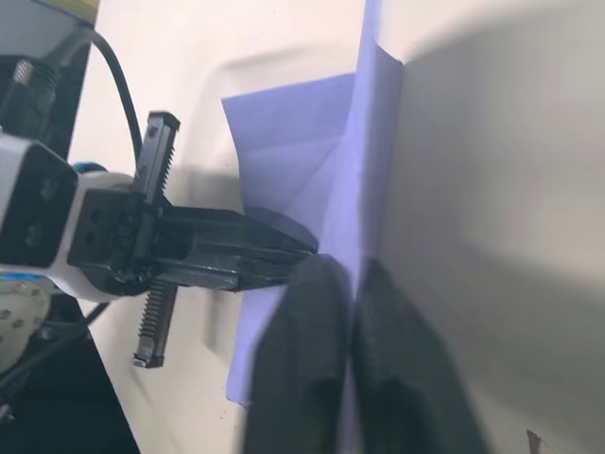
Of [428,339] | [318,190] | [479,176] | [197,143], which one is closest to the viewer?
[428,339]

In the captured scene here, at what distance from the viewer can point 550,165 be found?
90mm

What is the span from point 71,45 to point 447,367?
0.174m

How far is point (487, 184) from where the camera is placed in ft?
0.328

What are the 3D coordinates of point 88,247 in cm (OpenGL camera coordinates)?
(-8.6, -0.9, -14.7)

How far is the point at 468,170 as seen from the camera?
104 mm

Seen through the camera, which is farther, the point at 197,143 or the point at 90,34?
the point at 197,143

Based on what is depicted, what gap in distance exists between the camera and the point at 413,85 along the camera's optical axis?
0.399 ft

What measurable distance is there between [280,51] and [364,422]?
165mm

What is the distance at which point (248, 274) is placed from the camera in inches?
5.32

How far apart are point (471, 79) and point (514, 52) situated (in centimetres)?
1.2

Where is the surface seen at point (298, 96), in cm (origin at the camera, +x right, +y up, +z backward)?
(-0.2, 5.2, -14.9)

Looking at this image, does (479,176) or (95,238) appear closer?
(479,176)

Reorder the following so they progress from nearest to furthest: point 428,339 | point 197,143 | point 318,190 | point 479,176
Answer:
point 428,339 < point 479,176 < point 318,190 < point 197,143

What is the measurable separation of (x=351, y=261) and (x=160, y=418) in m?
0.187

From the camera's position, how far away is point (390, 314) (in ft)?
0.228

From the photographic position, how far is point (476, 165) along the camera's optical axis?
0.103 metres

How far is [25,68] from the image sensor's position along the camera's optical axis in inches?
5.02

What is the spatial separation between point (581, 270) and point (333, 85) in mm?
100

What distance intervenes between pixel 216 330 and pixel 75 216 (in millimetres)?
84

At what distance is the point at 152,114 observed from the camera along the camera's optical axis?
0.170 meters

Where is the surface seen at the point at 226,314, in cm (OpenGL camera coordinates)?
(-3.8, -4.4, -18.2)

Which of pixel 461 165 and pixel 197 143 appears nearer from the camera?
pixel 461 165
